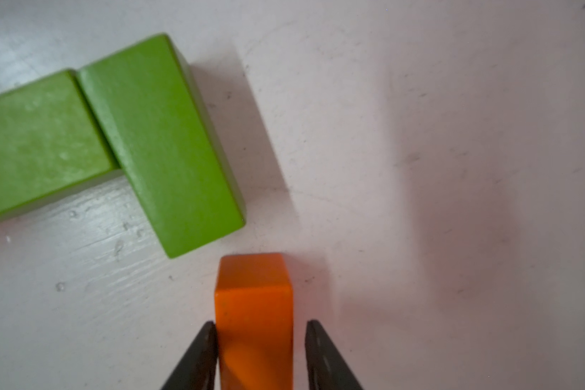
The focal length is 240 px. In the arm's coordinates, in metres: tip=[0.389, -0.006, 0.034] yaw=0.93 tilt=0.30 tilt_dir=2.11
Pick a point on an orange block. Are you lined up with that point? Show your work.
Orange block: pixel (254, 317)
Where the gripper would land: (267, 334)
Error right in the picture ≈ -0.005 m
Error up in the picture ≈ 0.011 m
Picture right, in the arm's axes = (cos(yaw), sin(yaw)) = (cos(0.93), sin(0.93)) = (0.598, 0.802)
Picture up, in the arm's axes = (-sin(yaw), cos(yaw)) = (-0.802, 0.598)
Move = error right · picture right + error up · picture up = -0.005 · (0.598, 0.802) + 0.011 · (-0.802, 0.598) = (-0.012, 0.003) m
Goal = tip + move = (0.389, -0.006) + (-0.012, 0.003) = (0.377, -0.003) m
Length of the move = √((-0.012)² + 0.003²) = 0.012 m
Lined up (within 0.02 m)? 0.012 < 0.02, so yes
